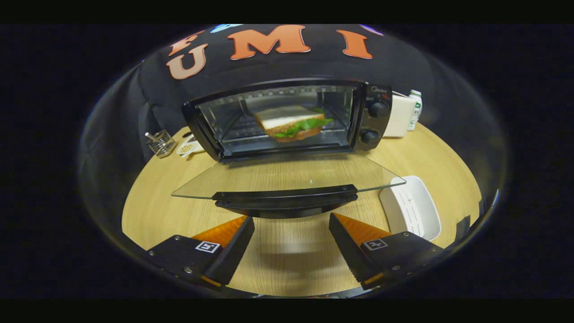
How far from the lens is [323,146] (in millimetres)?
295

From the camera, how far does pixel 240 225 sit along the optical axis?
12.1 centimetres

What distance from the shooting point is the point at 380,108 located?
0.19 m

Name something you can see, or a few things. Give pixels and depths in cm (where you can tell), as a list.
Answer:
- white dish (189,147): 43.4 cm
- small wire rack (160,143)
- white box (399,117): 29.0 cm
- round wooden table (148,207)
- small bottle (417,110)
- black toaster oven (287,118)

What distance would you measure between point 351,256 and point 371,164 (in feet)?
0.87

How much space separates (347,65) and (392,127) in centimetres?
48.1

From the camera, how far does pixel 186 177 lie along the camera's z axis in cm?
32.0

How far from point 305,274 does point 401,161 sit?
0.35 m

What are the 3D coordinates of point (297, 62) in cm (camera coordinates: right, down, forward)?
(3.1, -56.3, 51.6)

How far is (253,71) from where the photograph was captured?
0.55 m

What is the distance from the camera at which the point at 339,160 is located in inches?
12.25

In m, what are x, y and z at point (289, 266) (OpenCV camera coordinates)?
(-0.002, 0.151, 0.152)

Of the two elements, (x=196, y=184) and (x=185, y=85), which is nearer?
(x=196, y=184)

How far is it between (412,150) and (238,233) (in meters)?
0.48

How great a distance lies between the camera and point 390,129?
32.2 centimetres

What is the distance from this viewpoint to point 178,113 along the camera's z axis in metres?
0.71

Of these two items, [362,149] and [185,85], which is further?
[185,85]

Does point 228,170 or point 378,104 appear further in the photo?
point 228,170
